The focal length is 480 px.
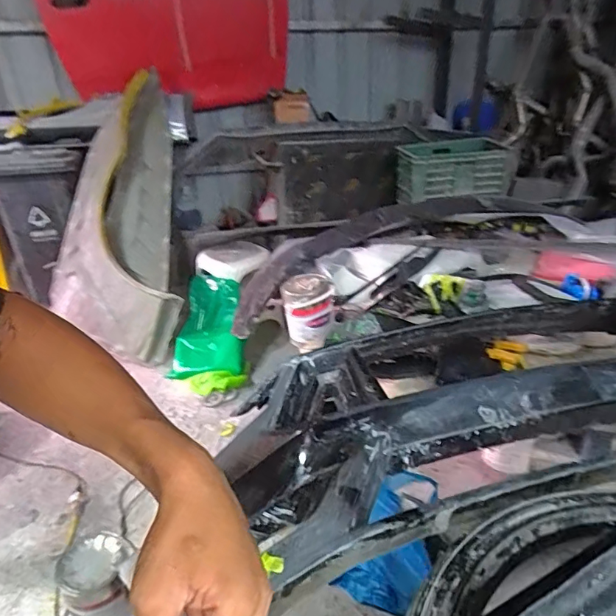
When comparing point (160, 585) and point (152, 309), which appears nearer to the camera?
point (160, 585)

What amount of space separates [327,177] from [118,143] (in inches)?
45.07

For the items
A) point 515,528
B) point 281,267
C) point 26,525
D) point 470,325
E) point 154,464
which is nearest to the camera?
point 154,464

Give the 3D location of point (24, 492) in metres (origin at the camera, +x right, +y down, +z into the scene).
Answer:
(-0.970, 0.632, 1.650)

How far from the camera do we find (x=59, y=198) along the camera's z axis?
101.05 inches

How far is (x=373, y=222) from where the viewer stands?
2239mm

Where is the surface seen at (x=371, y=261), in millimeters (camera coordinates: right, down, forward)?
(269, -196, 2056)

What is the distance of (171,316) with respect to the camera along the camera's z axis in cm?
238.6

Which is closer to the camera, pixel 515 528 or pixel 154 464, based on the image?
pixel 154 464

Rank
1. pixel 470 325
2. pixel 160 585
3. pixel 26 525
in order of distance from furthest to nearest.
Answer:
pixel 26 525 > pixel 470 325 > pixel 160 585

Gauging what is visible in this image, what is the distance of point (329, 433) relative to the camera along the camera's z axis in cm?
80.4

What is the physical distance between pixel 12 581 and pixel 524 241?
2205 millimetres

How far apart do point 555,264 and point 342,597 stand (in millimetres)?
1523

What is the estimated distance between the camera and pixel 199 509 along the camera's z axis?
305 millimetres

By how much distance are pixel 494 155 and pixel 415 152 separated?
1.359ft

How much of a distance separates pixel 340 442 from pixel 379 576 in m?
0.68

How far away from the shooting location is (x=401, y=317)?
1507mm

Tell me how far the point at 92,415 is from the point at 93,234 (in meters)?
2.30

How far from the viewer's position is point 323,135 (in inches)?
109.84

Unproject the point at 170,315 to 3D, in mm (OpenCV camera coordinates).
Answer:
(-676, 34, 2372)

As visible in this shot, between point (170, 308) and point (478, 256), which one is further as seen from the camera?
point (170, 308)

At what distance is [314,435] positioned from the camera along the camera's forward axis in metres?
0.82

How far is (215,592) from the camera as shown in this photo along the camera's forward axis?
10.88 inches
